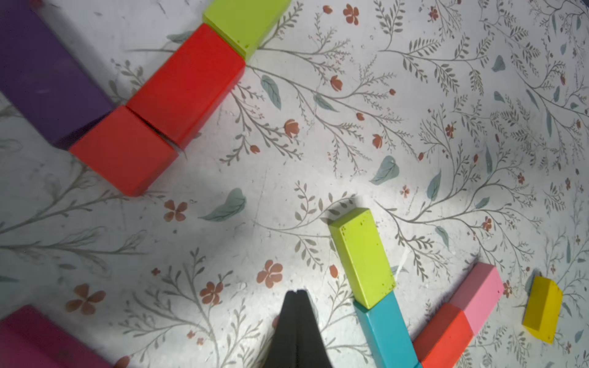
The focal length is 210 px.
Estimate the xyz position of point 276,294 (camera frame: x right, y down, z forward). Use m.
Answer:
(-0.011, 0.068, 0.135)

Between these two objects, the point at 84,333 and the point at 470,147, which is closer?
the point at 84,333

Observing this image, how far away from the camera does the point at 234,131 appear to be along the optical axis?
0.13 meters

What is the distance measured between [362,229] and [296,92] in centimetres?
10.3

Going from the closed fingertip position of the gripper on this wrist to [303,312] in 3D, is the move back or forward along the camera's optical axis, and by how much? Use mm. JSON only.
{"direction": "back", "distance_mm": 17}

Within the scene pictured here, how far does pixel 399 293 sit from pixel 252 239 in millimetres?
134

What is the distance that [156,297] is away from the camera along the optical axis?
0.11 metres

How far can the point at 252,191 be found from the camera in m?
0.13

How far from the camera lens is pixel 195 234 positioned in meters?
0.12

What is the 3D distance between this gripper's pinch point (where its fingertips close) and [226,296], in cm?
5.1

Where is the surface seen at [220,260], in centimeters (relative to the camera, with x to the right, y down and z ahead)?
(-4.4, 4.3, 12.3)

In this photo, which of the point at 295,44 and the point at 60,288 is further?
the point at 295,44

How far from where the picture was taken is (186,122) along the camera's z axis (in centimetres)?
10.7

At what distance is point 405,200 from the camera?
182 mm

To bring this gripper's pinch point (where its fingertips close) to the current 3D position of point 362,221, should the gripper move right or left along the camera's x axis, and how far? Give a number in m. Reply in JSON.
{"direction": "right", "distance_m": 0.048}

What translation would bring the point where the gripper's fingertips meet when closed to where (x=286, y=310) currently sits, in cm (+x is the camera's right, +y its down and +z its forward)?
(-0.3, -0.5, -1.6)

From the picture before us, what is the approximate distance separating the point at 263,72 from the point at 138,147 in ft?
0.29

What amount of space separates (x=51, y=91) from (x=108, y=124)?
0.02m

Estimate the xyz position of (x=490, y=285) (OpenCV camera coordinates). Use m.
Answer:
(0.189, 0.092, 0.198)

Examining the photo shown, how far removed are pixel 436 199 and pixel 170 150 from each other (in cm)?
22.0

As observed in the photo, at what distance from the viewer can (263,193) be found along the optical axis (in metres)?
0.14

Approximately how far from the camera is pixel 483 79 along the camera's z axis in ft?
0.78

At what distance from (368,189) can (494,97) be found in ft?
0.71

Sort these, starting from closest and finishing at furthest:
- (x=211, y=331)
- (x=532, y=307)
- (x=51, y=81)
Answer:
(x=51, y=81)
(x=211, y=331)
(x=532, y=307)

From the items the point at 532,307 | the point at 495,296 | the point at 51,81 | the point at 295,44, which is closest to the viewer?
the point at 51,81

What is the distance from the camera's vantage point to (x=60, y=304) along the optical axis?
9.7cm

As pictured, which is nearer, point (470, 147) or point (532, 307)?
point (470, 147)
